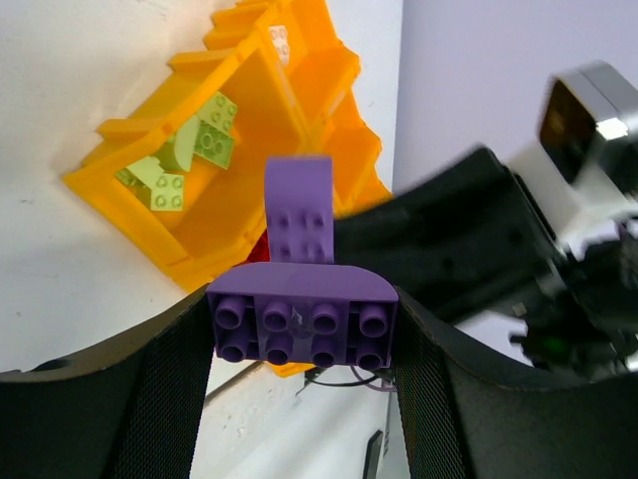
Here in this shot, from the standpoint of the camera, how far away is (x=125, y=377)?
0.076 metres

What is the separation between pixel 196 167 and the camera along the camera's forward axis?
1.235 ft

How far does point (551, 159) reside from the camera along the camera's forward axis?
188 millimetres

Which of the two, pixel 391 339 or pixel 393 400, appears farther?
pixel 393 400

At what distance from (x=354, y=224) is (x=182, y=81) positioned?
0.688ft

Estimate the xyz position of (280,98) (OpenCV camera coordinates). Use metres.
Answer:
(-0.034, -0.126, 0.354)

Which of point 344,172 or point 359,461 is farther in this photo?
point 359,461

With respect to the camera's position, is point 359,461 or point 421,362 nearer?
point 421,362

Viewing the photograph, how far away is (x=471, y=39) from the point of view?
71.7 centimetres

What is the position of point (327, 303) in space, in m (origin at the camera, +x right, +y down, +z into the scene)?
(0.003, 0.020, 0.126)

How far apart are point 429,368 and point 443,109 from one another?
2.529ft

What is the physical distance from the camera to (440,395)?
0.082 meters

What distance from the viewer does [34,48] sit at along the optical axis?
0.827 feet

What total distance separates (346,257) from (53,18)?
250 mm

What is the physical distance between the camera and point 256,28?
1.024 ft

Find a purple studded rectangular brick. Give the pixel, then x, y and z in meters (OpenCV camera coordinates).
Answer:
[302, 323], at (-0.005, 0.028, 0.129)

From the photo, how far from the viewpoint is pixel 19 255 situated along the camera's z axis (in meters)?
0.262

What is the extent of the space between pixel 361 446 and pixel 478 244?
880mm
